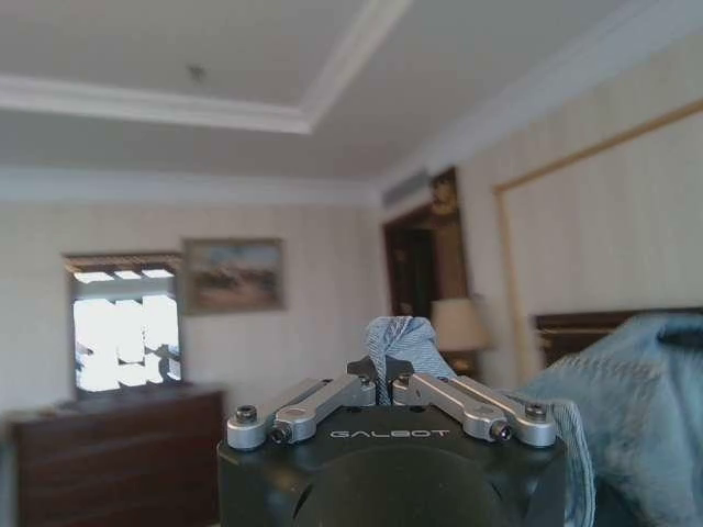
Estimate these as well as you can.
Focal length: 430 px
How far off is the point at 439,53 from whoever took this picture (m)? Around 2.087 metres.
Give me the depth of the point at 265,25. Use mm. Depth: 1931 millimetres.
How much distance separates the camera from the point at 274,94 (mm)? Its depth is about 2557 millimetres.
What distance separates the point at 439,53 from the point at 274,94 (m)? I get 1.006 metres.
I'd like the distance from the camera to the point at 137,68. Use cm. 215.8 centimetres or so.
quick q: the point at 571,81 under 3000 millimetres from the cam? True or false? true
